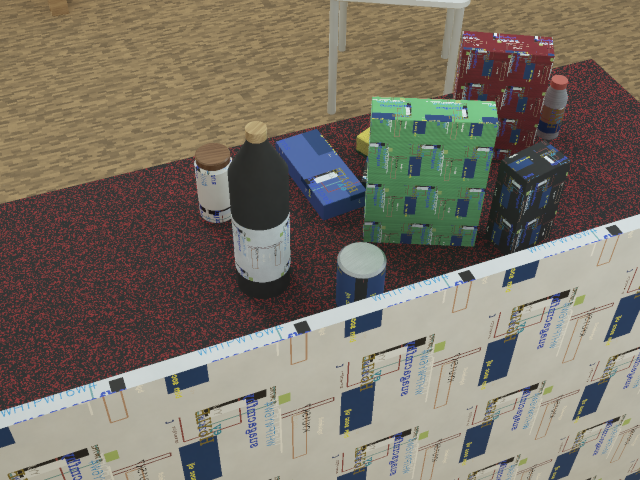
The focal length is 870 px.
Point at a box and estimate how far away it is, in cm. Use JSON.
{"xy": [321, 174], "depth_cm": 153.7}
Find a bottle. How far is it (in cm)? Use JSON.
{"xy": [260, 215], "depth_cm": 125.0}
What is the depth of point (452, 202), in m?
1.40
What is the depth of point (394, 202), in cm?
140.4
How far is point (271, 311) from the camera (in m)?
1.36
